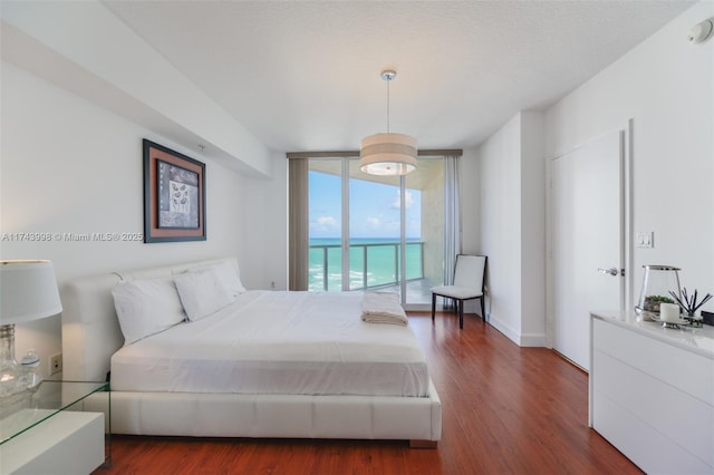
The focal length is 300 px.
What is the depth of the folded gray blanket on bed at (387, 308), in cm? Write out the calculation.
Endpoints: (361, 313), (406, 313)
Actual size ≈ 35.7 cm
Size in the image = 406 - 361 = 45 px
Depth = focal length · actual size / size in the image = 300 · 35.7 / 45 = 238.0 cm
